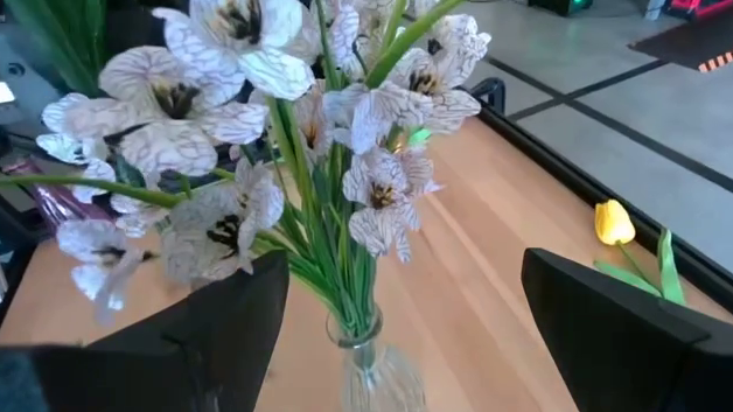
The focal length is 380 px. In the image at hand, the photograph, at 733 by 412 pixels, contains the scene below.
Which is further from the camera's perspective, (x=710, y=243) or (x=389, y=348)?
(x=710, y=243)

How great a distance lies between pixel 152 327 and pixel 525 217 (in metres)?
0.450

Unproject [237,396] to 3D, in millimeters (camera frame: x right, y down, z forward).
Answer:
(-26, 38, 76)

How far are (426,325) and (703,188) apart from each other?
5.597ft

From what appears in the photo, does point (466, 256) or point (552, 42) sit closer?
point (466, 256)

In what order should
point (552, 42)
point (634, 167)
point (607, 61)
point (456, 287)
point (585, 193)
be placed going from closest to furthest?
point (456, 287)
point (585, 193)
point (634, 167)
point (607, 61)
point (552, 42)

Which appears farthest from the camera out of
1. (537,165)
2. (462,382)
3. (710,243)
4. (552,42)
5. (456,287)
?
(552,42)

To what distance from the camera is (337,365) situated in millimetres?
361

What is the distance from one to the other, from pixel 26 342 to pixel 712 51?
3.153 metres

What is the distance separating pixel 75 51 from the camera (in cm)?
16.9

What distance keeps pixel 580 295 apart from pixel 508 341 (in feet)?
0.977

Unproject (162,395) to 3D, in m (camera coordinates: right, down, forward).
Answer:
(-0.028, 0.026, 0.052)

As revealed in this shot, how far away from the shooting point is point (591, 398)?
0.081 metres

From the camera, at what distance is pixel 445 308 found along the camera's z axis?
0.386 m

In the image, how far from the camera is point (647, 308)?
0.072m

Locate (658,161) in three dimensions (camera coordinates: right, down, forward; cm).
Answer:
(127.6, -19.4, 164.2)

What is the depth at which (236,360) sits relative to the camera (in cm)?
7.5

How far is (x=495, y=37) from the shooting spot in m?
2.896

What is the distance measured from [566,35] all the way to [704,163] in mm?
1543

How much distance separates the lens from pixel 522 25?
2.975 m

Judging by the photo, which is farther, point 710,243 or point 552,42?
point 552,42

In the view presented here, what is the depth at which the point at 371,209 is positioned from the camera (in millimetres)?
154

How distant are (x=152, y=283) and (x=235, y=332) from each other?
1.609 feet
